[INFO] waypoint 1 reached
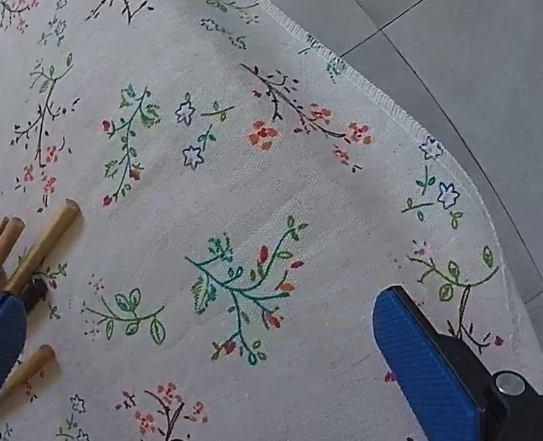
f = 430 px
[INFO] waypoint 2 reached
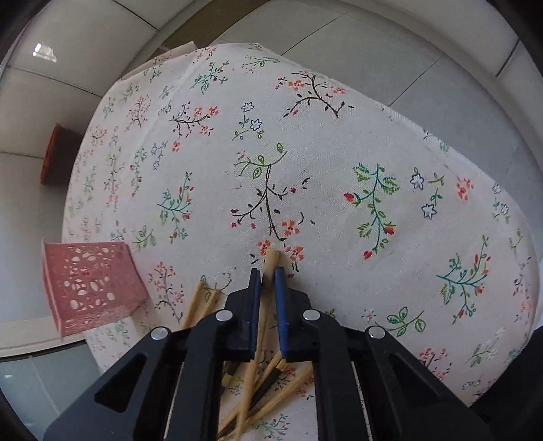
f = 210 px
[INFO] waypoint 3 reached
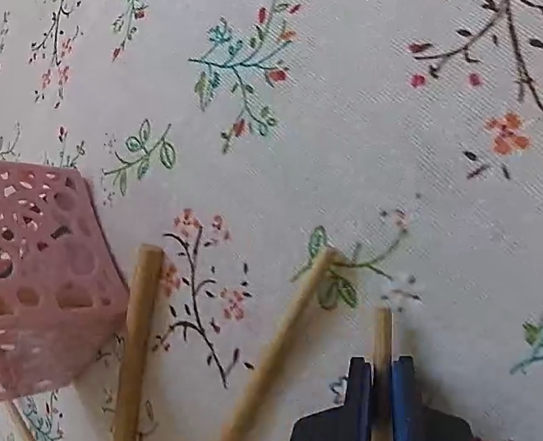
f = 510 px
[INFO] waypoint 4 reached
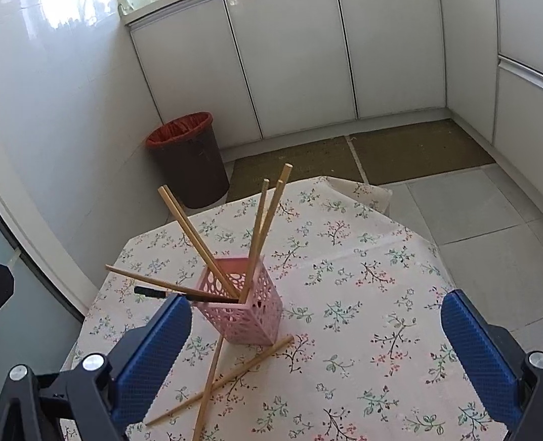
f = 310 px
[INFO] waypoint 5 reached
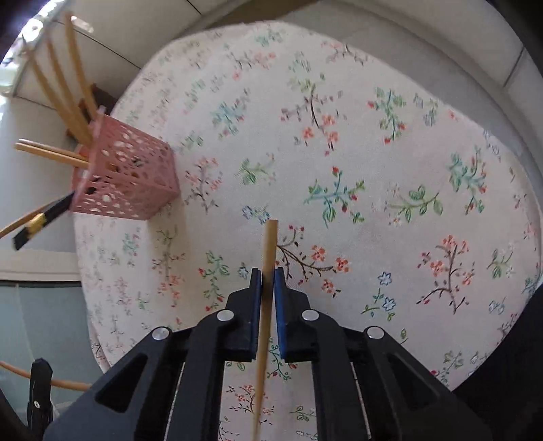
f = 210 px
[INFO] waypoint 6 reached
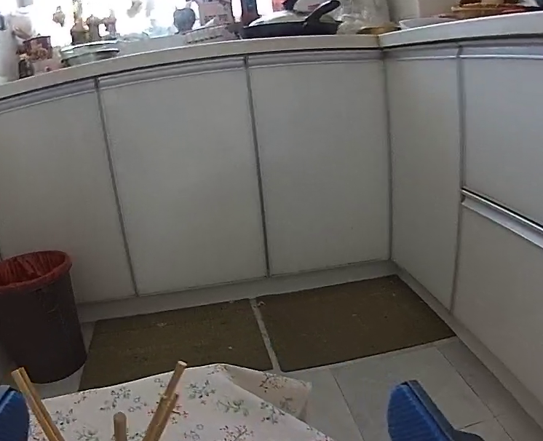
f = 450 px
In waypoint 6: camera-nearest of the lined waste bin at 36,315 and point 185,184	the lined waste bin at 36,315
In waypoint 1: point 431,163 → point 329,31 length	32.2 cm
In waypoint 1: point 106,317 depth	17.2 cm
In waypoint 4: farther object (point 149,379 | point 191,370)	point 191,370
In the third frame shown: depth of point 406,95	12.1 cm
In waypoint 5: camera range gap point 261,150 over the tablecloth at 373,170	3.7 cm
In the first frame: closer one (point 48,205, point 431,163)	point 431,163
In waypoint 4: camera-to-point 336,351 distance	34.5 cm
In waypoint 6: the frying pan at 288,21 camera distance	126.5 cm
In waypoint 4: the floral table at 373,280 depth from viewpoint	40.7 cm
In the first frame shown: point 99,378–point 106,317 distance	2.9 cm
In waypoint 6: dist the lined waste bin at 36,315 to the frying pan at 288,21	107.9 cm
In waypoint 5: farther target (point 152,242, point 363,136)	point 152,242
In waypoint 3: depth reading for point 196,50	16.6 cm
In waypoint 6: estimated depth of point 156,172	118.6 cm
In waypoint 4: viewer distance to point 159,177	115.7 cm
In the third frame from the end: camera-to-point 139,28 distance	95.9 cm
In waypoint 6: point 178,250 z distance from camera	127.1 cm
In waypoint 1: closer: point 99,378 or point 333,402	point 333,402
